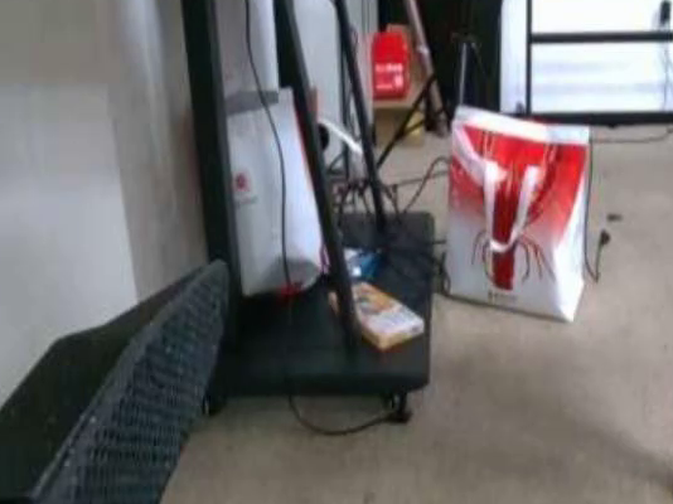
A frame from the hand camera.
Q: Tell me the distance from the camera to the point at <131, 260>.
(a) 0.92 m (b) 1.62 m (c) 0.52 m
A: a
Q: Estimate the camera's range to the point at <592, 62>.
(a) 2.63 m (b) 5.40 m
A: a
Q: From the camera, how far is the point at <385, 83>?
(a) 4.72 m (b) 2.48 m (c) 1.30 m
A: b
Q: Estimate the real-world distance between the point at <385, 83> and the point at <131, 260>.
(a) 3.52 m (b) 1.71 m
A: b
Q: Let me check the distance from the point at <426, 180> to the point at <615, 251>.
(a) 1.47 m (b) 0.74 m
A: b
